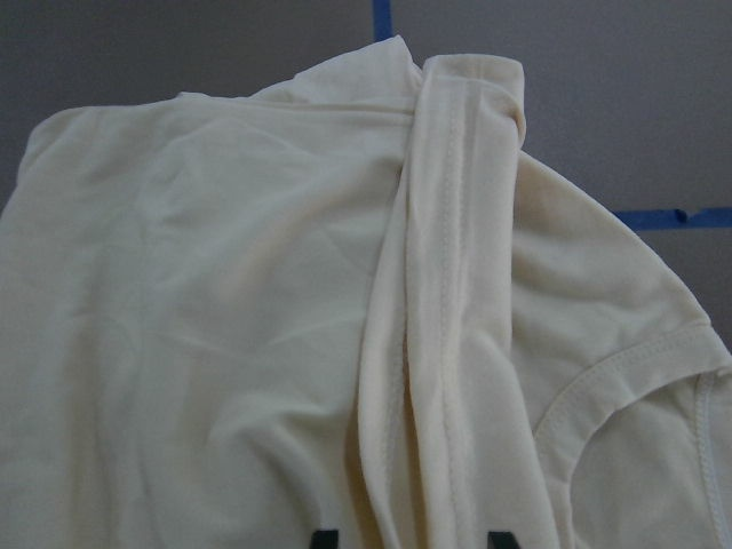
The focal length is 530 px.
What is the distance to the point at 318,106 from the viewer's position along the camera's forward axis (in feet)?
0.79

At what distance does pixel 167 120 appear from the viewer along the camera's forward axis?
24.4 centimetres

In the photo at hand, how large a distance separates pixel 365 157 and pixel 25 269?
16.0cm

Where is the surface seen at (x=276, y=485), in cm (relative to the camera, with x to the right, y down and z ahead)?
(-3.1, 7.2, 17.9)

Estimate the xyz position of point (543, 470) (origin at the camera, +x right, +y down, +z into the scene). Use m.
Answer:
(0.064, 0.072, 0.192)

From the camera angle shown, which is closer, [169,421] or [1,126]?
[169,421]

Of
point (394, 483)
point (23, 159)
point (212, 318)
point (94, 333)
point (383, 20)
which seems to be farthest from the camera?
point (383, 20)

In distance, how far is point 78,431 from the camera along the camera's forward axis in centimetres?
20.3

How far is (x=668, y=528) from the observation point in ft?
0.59

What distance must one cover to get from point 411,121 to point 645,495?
17.1 centimetres

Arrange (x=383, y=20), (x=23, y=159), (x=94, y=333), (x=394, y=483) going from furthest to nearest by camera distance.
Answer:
1. (x=383, y=20)
2. (x=23, y=159)
3. (x=94, y=333)
4. (x=394, y=483)

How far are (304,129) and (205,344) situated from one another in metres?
0.10

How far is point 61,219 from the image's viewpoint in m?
0.24

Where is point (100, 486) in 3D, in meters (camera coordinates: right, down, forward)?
(-0.098, 0.079, 0.194)

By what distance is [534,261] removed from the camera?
22.5cm

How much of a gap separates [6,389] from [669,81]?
336 millimetres

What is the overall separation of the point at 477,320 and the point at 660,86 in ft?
0.55

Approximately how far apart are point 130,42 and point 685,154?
295 millimetres

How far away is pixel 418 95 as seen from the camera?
230 millimetres

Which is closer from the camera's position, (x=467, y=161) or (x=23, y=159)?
(x=467, y=161)

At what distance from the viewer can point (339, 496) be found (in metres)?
0.18

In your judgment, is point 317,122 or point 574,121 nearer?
point 317,122

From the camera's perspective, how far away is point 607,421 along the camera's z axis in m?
0.20
